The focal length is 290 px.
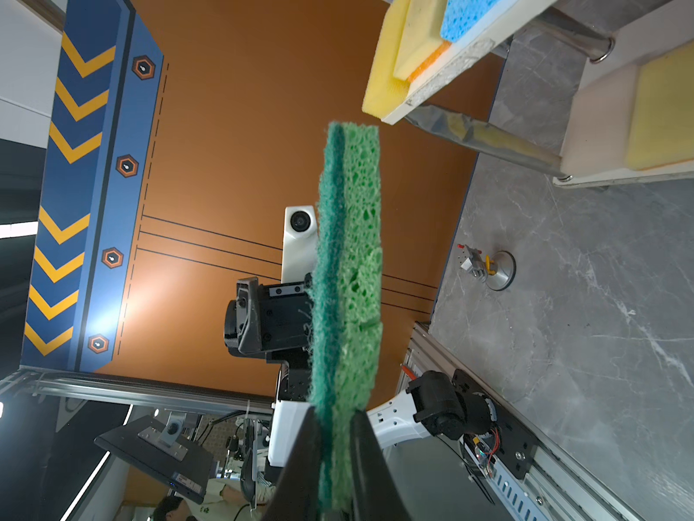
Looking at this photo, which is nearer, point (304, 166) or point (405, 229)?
point (304, 166)

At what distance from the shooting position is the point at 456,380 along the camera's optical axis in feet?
2.10

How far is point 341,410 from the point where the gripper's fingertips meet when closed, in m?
0.02

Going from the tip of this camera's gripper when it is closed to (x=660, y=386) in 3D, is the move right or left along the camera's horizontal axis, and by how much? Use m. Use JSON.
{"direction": "right", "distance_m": 0.354}

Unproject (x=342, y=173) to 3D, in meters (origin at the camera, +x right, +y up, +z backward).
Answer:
(-0.002, 0.027, -0.095)

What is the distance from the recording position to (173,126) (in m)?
0.63

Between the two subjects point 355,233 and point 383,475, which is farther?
point 355,233

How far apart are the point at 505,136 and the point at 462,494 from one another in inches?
23.44

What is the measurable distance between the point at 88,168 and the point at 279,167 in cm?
40.3

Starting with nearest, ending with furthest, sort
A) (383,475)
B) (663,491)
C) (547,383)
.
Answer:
1. (383,475)
2. (663,491)
3. (547,383)

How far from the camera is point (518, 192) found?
59.3 centimetres

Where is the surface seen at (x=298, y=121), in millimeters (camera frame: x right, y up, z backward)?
(-118, 312, -686)

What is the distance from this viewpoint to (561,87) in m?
0.55

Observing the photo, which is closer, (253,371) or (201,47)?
(201,47)

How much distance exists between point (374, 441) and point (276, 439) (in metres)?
0.45

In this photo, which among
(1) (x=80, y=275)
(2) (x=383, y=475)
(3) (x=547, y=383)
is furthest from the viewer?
(1) (x=80, y=275)

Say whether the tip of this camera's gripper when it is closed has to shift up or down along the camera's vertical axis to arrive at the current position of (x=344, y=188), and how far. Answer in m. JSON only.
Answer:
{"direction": "up", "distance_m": 0.070}

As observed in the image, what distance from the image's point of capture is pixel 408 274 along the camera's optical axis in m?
0.82

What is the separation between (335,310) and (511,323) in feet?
1.83

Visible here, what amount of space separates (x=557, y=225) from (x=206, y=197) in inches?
27.74

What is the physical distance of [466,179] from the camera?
2.602 feet

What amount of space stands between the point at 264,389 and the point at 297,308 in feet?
1.90

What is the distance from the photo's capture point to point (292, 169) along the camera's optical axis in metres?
0.70

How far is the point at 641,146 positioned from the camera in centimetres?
32.8

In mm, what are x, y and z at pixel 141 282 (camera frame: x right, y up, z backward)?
(-484, -48, -666)

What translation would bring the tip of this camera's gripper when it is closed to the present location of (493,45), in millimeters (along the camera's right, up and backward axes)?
(104, 184, -102)

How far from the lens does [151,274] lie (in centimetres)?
66.8
